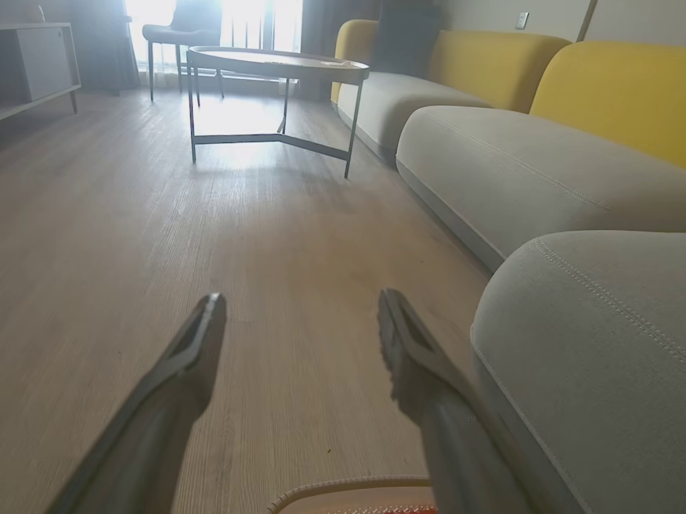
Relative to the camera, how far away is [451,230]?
4.602 ft

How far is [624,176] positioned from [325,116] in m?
2.246

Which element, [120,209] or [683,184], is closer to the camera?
[683,184]

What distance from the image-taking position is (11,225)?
1069mm

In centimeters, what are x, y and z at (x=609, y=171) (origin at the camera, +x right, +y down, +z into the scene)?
(62.1, -20.1, 93.1)

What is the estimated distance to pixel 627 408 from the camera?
0.444 metres

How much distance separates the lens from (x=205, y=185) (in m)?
1.498

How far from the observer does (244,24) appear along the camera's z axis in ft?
11.166

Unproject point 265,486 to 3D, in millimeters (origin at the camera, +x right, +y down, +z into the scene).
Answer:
(-116, 340, 556)

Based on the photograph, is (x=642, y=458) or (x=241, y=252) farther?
(x=241, y=252)

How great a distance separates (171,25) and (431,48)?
1983 mm

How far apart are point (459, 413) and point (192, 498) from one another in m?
0.600

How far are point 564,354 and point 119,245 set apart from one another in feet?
3.595

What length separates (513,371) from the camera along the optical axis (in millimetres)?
616

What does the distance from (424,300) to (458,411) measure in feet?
3.159

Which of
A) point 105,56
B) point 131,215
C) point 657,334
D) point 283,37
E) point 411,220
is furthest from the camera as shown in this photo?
point 283,37

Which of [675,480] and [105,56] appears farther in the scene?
[105,56]

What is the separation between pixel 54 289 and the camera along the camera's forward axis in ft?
2.839

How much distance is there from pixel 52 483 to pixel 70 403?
14.7cm

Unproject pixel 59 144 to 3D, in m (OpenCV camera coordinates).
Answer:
(-1.376, -0.550, 1.721)

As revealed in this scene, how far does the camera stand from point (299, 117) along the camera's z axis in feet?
8.875

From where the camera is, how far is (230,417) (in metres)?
0.645

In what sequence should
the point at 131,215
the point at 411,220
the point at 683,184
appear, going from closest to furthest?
the point at 683,184
the point at 131,215
the point at 411,220
